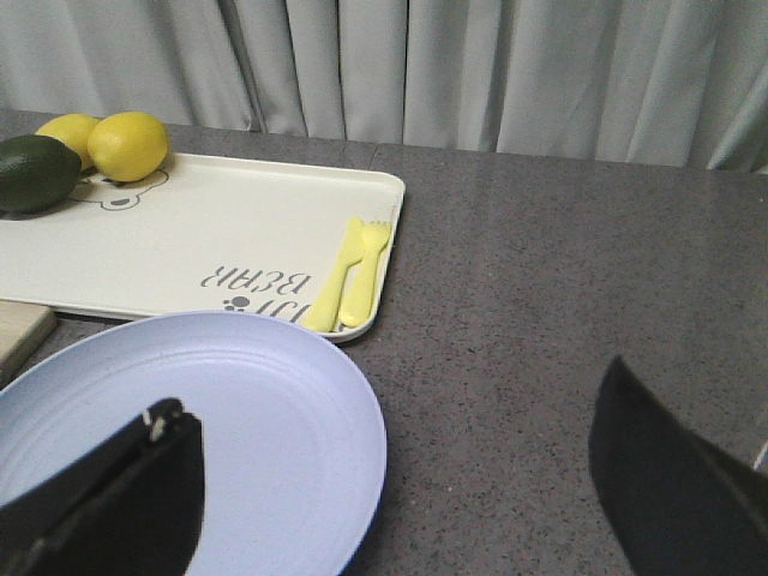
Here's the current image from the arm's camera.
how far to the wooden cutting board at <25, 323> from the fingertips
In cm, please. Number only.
38.2
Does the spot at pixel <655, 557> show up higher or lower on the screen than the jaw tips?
lower
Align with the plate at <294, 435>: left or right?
left
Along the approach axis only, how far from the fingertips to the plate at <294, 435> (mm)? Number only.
195
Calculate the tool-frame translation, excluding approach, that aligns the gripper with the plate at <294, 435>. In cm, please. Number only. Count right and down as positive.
(-5.5, 14.0)
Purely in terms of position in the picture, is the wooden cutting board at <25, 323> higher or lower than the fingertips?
higher
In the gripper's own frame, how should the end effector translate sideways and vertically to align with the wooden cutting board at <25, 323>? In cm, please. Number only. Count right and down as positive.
(-24.8, 10.4)
